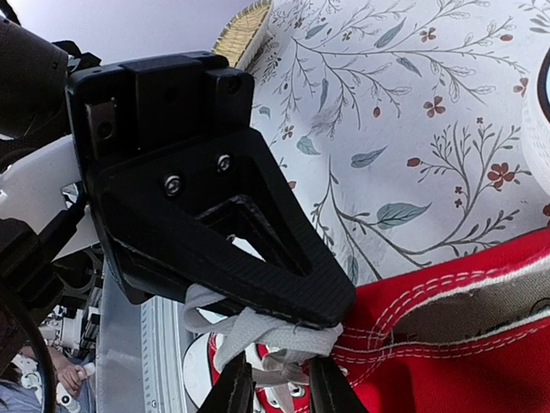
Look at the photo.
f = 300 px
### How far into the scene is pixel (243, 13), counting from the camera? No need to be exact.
0.40m

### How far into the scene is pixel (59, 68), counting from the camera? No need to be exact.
0.11m

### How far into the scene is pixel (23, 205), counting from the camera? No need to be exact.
0.08m

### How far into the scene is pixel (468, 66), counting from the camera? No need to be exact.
0.13m

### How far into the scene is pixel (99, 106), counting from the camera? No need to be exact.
0.08m

